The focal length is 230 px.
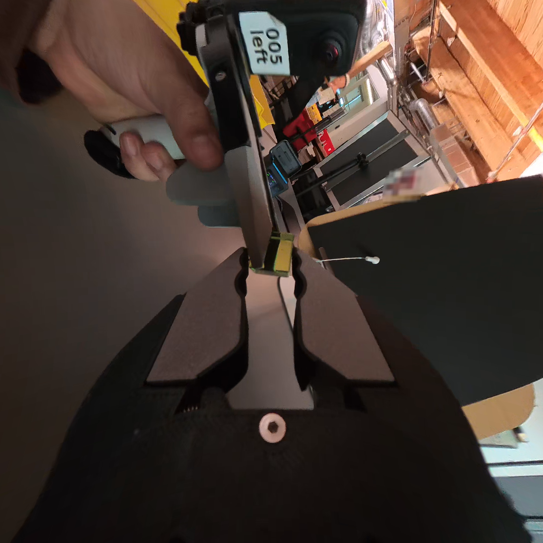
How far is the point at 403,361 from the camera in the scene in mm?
69

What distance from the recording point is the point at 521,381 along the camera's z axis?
298 millimetres

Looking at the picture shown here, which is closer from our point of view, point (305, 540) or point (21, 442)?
point (305, 540)

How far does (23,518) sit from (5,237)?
13.9 centimetres

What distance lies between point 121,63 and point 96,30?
0.02 metres

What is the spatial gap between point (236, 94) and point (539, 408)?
6.88 metres

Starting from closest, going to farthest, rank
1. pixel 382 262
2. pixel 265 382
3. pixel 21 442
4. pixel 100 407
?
pixel 100 407 → pixel 21 442 → pixel 265 382 → pixel 382 262

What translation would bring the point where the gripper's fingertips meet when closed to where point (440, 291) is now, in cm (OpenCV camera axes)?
(24.0, 4.2, 17.1)

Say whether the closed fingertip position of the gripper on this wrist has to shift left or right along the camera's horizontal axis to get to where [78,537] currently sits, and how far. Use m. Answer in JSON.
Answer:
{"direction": "left", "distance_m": 0.030}

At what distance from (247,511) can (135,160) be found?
0.627 feet

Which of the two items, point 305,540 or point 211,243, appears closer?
point 305,540

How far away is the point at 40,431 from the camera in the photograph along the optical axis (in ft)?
0.38

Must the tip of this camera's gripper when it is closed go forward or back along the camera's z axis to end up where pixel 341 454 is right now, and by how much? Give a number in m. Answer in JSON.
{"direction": "back", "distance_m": 0.107}

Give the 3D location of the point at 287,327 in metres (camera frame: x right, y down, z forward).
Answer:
(0.026, 0.092, 0.373)

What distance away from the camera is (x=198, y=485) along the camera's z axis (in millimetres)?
42

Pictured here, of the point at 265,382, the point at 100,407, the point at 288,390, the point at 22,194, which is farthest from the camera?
the point at 288,390

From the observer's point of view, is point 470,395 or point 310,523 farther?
point 470,395

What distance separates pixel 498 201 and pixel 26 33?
0.56m

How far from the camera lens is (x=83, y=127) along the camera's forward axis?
0.641 ft

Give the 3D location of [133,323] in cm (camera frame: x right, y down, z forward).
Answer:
(-10.4, 3.9, 17.2)

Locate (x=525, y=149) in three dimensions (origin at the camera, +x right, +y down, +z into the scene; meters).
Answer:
(4.186, -2.003, 3.749)

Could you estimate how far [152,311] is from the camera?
0.19 m

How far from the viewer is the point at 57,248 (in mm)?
149

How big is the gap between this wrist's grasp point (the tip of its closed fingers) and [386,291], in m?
0.24

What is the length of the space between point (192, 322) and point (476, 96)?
21.725ft

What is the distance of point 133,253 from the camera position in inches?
7.58

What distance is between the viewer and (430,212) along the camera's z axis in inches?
13.89
